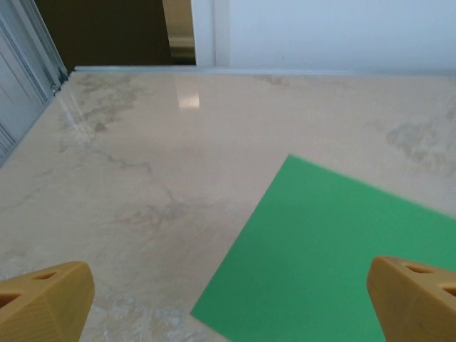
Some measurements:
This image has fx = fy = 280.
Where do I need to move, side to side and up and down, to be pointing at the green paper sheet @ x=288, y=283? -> 5.0 cm to the right and 10.9 cm down
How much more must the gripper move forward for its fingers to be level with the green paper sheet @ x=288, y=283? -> around 9.2 cm
